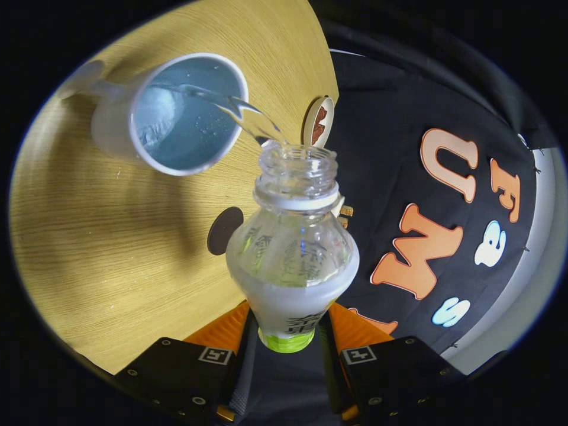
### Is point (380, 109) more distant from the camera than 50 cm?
Yes.

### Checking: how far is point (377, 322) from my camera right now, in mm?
Looks like 638 mm.

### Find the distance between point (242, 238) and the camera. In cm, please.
8.4 cm, roughly.

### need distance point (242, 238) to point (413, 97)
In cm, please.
That's roughly 104.7 cm.

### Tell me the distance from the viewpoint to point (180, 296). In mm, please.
Close to 301 mm.

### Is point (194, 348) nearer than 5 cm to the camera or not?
No.

